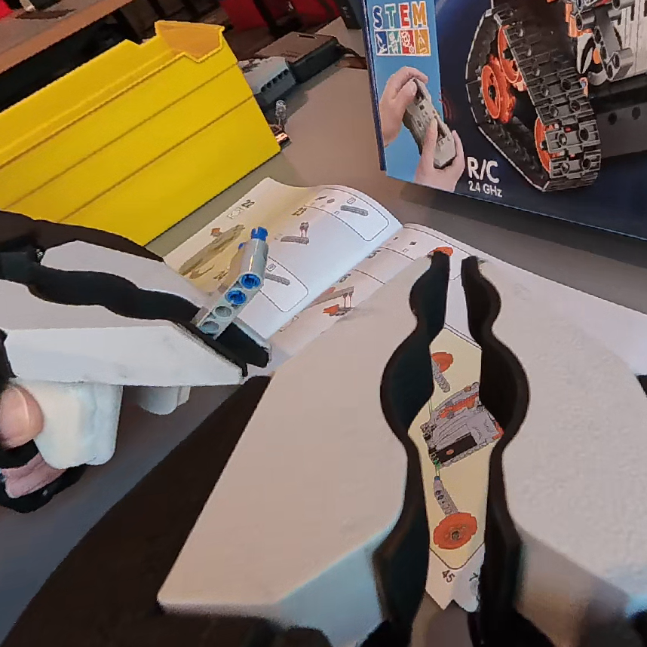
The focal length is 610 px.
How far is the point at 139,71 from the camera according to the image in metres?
0.643

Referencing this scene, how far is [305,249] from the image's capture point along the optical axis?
351 mm

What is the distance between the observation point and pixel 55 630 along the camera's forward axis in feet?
0.231

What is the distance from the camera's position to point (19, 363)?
20.2 centimetres

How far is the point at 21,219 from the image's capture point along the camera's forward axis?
275 mm

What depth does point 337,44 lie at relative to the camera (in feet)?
2.100

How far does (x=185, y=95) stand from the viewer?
0.481 meters

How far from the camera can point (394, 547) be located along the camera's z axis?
7.1cm
